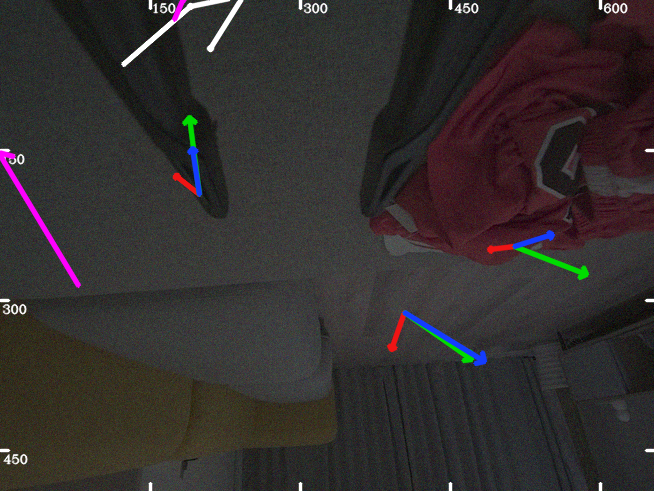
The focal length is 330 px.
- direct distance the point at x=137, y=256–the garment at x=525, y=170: 35.3 cm
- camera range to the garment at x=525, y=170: 21.2 cm
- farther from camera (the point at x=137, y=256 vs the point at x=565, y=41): The point at x=137, y=256
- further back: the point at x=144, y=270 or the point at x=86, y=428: The point at x=86, y=428
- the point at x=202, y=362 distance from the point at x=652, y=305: 268.6 cm
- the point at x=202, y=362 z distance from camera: 98.5 cm
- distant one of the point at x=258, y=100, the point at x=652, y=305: The point at x=652, y=305
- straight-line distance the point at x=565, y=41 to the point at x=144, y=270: 42.0 cm
